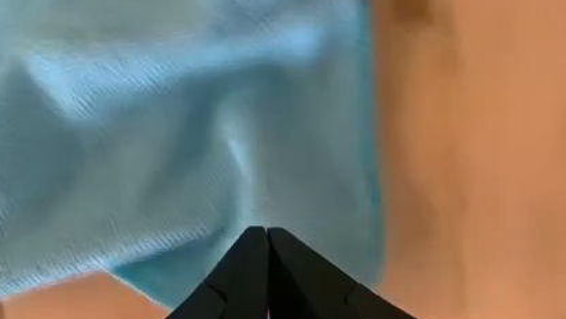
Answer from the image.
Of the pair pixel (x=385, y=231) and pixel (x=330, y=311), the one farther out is pixel (x=385, y=231).
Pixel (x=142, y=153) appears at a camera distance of 150 mm.
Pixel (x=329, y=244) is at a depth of 149 mm.
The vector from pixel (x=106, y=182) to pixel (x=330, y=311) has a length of 110 mm.
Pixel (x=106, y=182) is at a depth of 150 mm.
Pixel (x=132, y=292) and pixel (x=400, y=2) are 137 mm apart.
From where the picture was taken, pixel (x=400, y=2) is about 149 mm away.
